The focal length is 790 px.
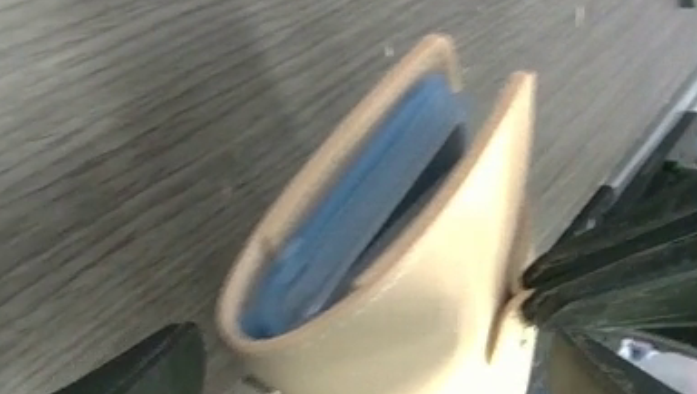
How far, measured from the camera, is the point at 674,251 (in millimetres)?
151

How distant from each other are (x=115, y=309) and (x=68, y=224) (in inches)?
0.88

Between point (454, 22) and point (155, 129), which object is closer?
point (155, 129)

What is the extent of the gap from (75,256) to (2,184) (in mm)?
21

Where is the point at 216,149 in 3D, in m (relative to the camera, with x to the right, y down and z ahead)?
(-0.031, -0.011, 0.187)

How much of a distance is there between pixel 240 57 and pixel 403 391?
90 mm

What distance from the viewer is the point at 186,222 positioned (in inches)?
7.10

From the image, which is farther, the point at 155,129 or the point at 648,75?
the point at 648,75

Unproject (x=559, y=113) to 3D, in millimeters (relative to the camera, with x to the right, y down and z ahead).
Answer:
(96, -38, 355)

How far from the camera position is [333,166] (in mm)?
138

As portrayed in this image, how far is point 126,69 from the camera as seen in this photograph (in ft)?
0.538

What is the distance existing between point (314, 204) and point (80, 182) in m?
0.052

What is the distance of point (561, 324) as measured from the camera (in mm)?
159

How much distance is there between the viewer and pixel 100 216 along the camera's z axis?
0.531ft

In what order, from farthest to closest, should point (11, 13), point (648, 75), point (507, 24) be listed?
point (648, 75) → point (507, 24) → point (11, 13)

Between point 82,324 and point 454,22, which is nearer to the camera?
point 82,324

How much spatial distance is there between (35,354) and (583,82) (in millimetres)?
296

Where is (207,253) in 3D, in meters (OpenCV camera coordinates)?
(-0.033, 0.014, 0.187)

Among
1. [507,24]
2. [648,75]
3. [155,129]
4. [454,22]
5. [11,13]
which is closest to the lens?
[11,13]

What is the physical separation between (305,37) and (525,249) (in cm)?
8.3

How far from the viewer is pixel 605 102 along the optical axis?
406mm

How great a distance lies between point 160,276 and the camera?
6.94 inches

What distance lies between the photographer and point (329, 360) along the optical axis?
5.10 inches
